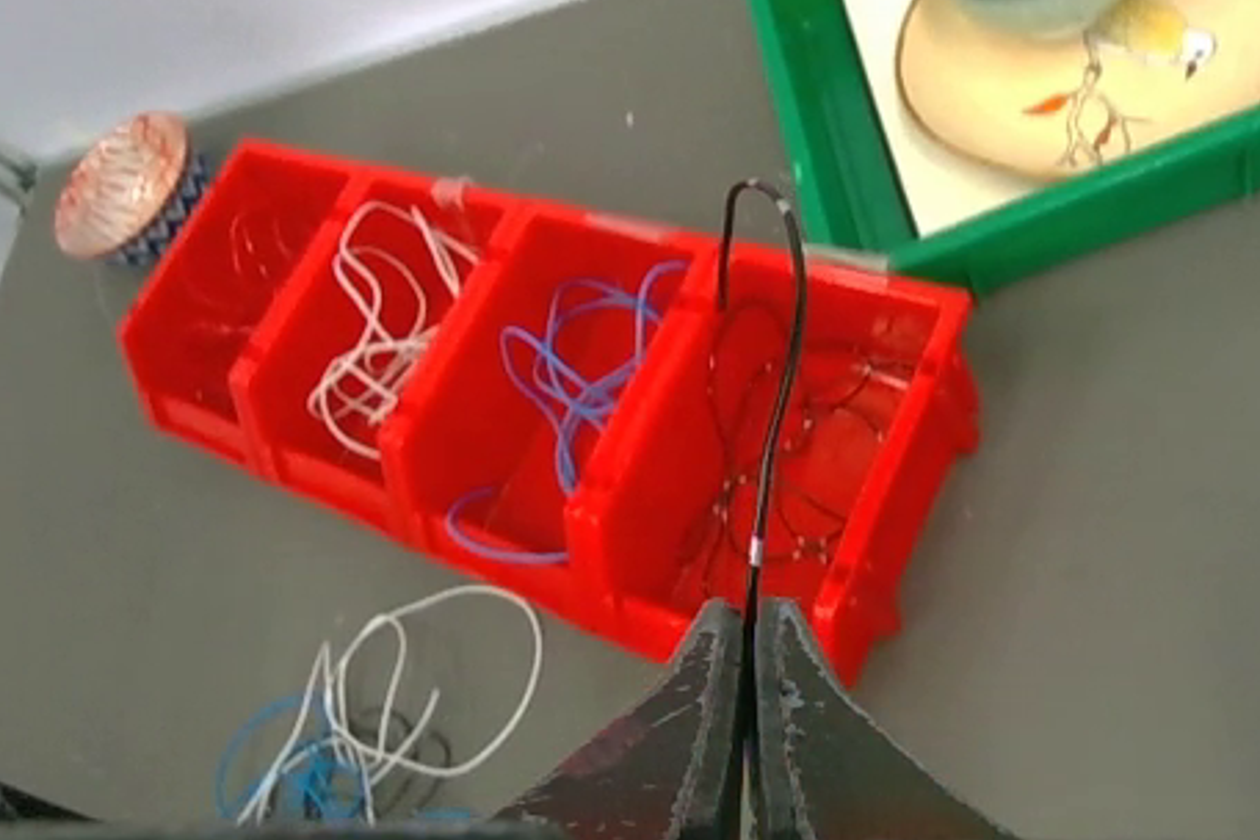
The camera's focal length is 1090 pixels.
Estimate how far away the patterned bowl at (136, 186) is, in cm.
72.9
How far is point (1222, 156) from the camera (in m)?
0.45
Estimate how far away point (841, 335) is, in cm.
49.3
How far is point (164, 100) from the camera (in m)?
0.86
